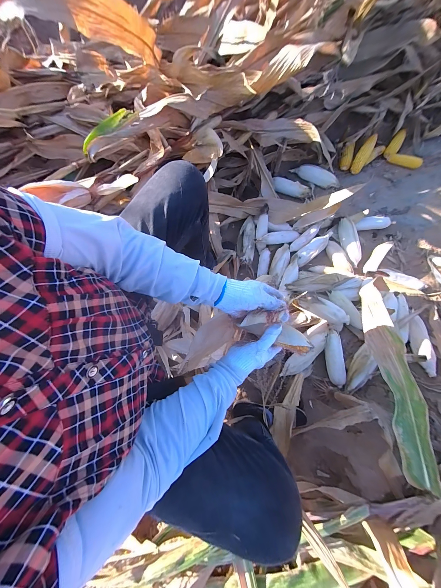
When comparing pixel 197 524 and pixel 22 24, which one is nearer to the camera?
pixel 197 524

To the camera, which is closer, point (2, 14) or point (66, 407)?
point (66, 407)

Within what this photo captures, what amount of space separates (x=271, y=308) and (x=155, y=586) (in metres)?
0.744

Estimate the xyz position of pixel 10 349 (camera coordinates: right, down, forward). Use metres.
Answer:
(-0.171, 0.045, 0.181)

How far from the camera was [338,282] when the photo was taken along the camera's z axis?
83.3 centimetres

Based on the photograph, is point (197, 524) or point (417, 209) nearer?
point (197, 524)

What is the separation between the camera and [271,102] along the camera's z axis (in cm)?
91.4

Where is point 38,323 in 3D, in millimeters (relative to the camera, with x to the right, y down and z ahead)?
(-160, 26, 195)

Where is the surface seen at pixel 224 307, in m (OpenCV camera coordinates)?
(0.007, 0.025, 0.428)

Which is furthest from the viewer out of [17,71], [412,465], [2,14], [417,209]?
[417,209]

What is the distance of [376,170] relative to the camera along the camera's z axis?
1.083 metres

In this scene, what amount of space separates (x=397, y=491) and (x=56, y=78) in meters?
1.621

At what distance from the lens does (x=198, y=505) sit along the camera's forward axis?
315 millimetres

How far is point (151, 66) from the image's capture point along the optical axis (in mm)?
631

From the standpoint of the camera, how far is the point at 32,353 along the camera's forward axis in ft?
0.642

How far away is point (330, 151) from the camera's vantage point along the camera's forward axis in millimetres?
1005

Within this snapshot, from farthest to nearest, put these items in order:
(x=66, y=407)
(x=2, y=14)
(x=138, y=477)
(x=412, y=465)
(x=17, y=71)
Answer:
(x=17, y=71) > (x=412, y=465) > (x=2, y=14) > (x=138, y=477) > (x=66, y=407)

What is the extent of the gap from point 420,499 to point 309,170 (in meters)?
1.195

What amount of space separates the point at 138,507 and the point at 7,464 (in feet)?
0.565

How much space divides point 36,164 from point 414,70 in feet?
5.220

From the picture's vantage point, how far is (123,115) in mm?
631

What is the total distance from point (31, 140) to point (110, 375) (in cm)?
88.8

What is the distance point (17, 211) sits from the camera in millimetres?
222
